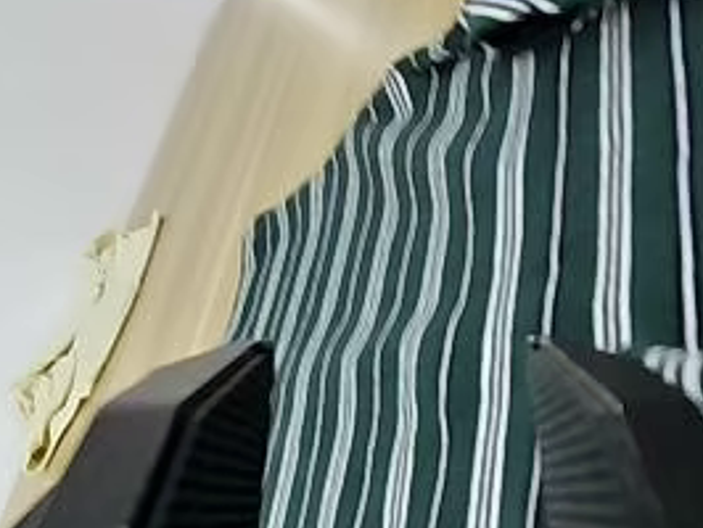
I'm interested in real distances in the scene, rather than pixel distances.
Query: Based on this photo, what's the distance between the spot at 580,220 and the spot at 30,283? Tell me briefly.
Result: I get 66.9 cm.
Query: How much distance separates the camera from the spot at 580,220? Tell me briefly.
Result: Somewhere near 19.3 cm.
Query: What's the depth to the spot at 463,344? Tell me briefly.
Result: About 21.4 cm.
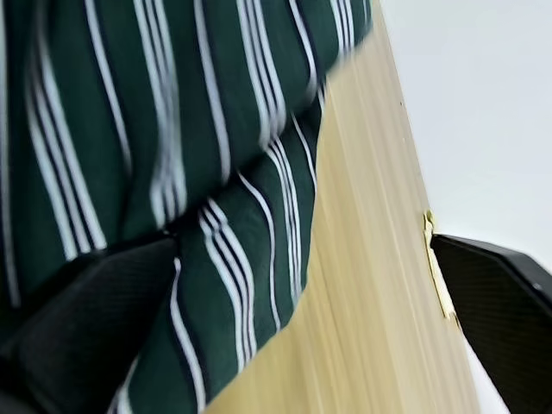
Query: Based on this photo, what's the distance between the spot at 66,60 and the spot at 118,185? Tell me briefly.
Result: I get 4.0 cm.
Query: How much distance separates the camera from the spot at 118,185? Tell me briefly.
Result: Somewhere near 8.4 cm.
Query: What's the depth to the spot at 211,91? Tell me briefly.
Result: About 10.1 cm.
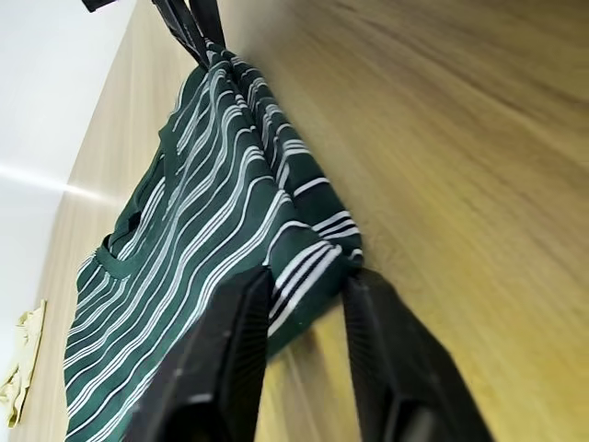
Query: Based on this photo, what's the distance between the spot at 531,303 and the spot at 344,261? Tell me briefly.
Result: I get 4.8 cm.
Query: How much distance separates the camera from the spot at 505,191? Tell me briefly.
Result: Somewhere near 7.9 cm.
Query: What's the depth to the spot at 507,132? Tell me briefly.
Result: About 8.2 cm.
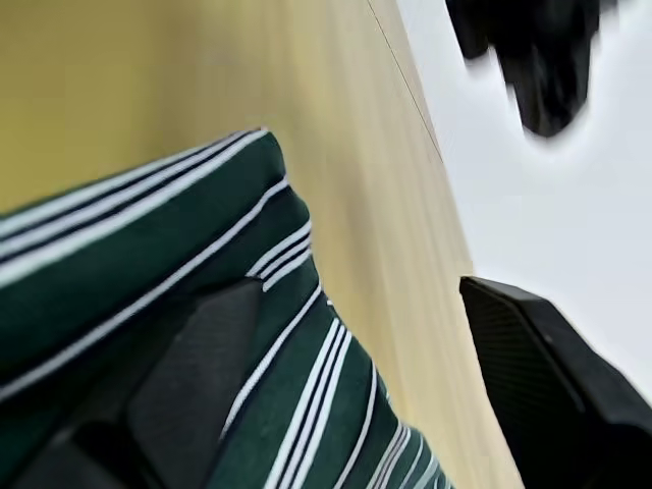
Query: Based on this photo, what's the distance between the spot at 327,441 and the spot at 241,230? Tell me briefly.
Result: I get 9.4 cm.
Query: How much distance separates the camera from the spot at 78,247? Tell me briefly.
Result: Somewhere near 8.3 cm.
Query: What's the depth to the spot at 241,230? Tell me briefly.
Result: About 12.0 cm.
